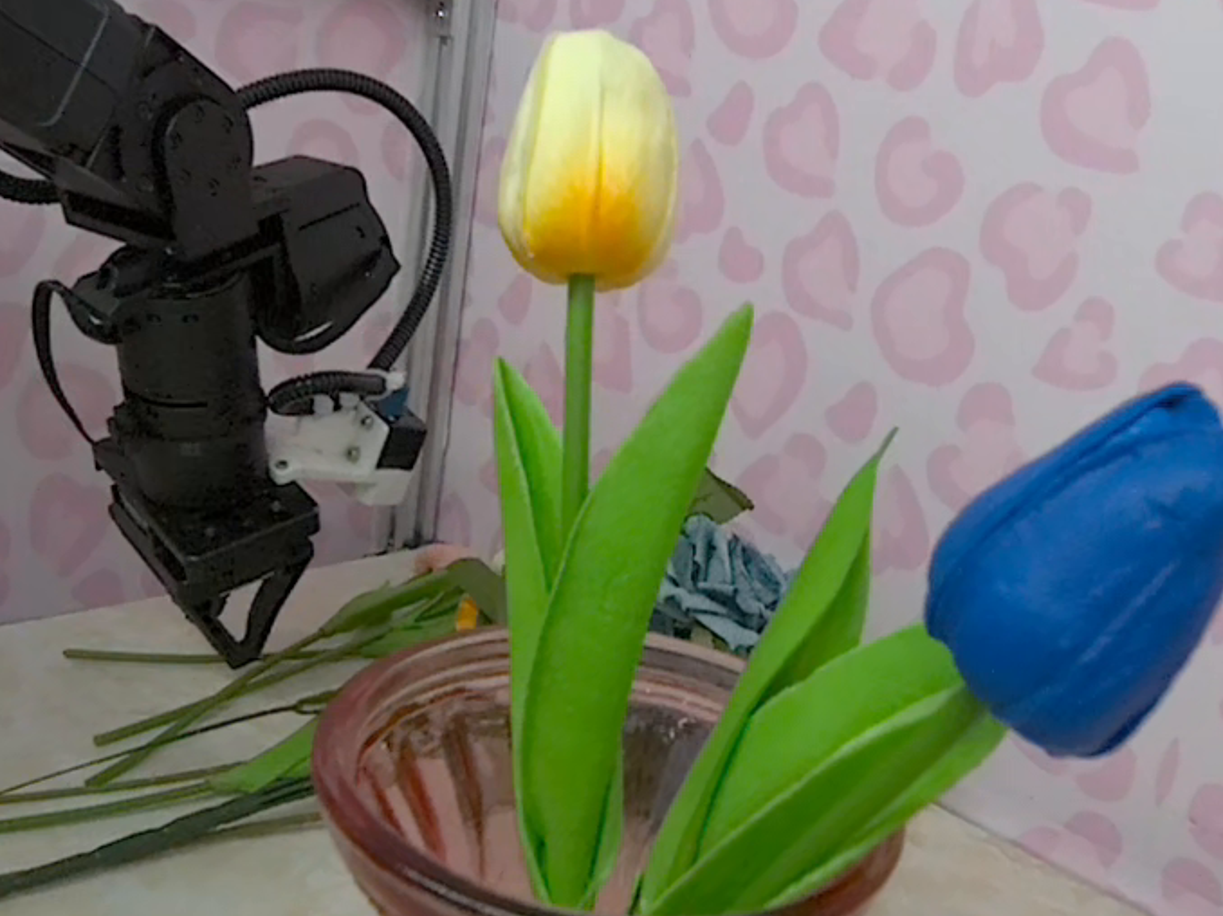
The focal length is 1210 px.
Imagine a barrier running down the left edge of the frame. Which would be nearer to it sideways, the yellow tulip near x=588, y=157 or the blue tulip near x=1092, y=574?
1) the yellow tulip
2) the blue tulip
1)
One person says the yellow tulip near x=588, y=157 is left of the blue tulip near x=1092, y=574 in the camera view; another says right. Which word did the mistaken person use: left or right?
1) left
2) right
2)
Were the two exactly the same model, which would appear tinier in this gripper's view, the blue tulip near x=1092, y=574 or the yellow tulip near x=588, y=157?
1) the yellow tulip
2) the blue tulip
1)
